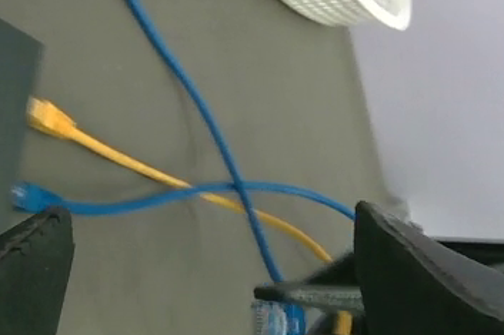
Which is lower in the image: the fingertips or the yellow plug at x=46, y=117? The fingertips
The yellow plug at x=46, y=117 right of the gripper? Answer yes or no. No
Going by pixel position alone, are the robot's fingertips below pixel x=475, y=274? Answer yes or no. No
